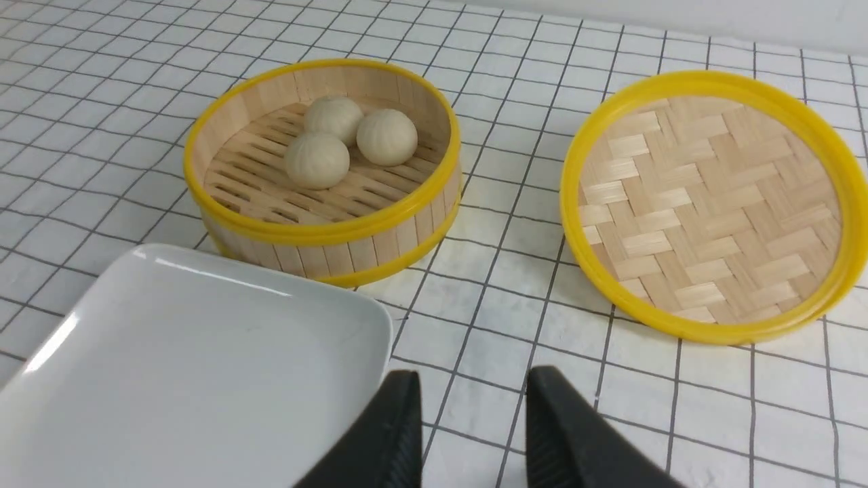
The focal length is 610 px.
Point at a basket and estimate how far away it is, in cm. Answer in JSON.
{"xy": [342, 234], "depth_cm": 43.3}
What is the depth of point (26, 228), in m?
0.534
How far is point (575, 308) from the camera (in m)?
0.452
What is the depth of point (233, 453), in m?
0.389
